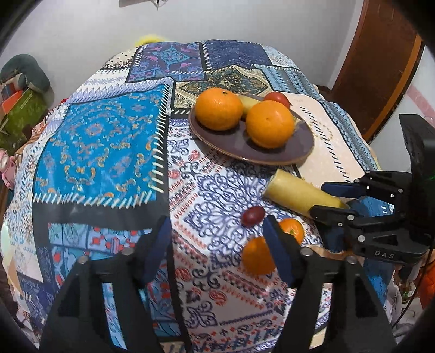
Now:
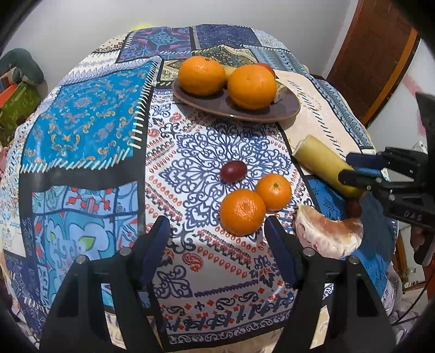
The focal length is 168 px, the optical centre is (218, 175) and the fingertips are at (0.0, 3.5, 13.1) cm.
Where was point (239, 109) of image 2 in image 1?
[257, 147]
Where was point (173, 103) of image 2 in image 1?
[190, 139]
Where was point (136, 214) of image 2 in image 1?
[165, 259]
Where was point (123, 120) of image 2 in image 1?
[141, 158]
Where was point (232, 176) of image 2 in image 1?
[252, 221]
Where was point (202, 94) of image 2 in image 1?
[220, 130]
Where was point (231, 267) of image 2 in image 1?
[251, 301]
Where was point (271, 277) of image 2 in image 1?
[283, 306]
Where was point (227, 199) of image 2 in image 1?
[247, 242]
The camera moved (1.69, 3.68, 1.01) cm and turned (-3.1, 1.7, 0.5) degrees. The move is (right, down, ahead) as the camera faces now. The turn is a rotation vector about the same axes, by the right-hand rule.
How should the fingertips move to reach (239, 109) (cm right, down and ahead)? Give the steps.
Same point in image 1: (257, 147)
Lens distortion: too large to triangulate
Depth by eye ≈ 20.7 cm
Right of the camera ≈ 2.9 cm
Down from the camera ≈ -8.6 cm
From the fingertips = (right, down, depth) - fingertips = (2.9, -8.6, 20.7) - (0.0, 3.5, 13.1) = (2.9, -12.1, 7.6) cm
Between the fingers? no
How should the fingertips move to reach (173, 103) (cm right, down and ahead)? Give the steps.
Same point in image 1: (190, 139)
Lens distortion: too large to triangulate
Depth by eye ≈ 20.9 cm
Right of the camera ≈ -6.1 cm
Down from the camera ≈ -9.7 cm
From the fingertips = (right, down, depth) - fingertips = (-6.1, -9.7, 20.9) - (0.0, 3.5, 13.1) = (-6.1, -13.2, 7.8) cm
Between the fingers? no
